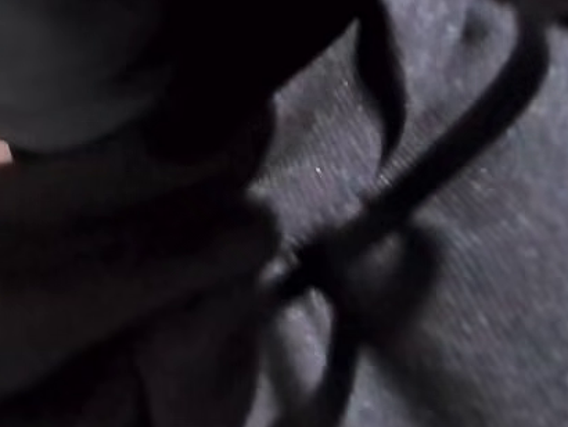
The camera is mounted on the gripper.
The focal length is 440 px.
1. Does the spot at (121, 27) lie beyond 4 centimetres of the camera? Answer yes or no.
Yes
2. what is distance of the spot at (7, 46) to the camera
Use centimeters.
5.8
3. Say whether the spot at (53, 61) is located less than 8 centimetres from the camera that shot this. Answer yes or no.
Yes
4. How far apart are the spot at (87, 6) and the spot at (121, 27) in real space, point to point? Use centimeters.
0.5
